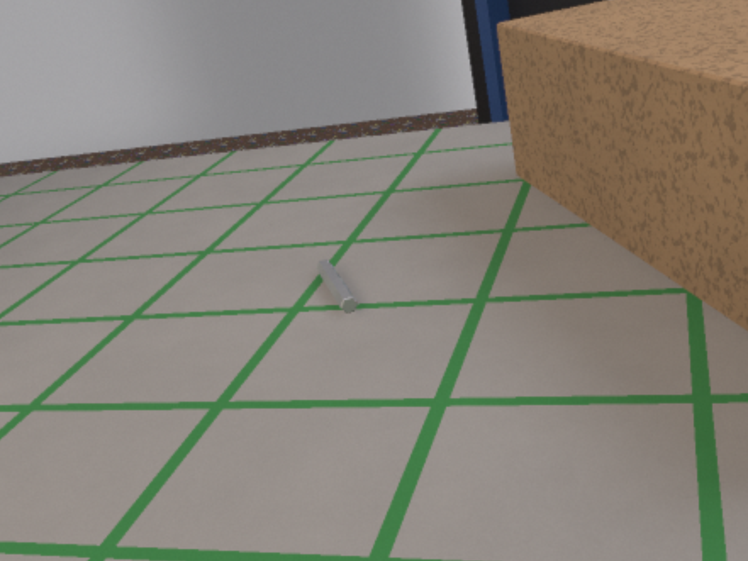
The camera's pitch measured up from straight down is 69 deg.
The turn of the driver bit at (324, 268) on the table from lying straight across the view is 76 deg.
